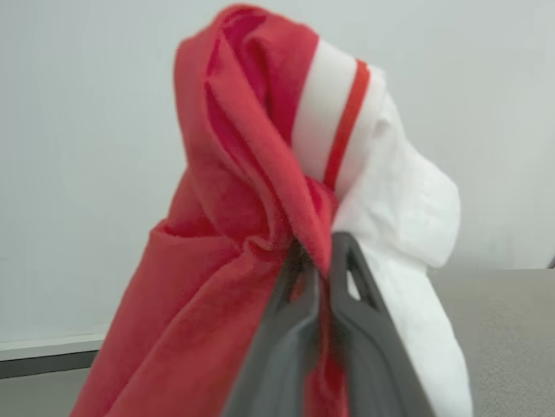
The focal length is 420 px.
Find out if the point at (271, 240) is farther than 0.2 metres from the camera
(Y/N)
N.
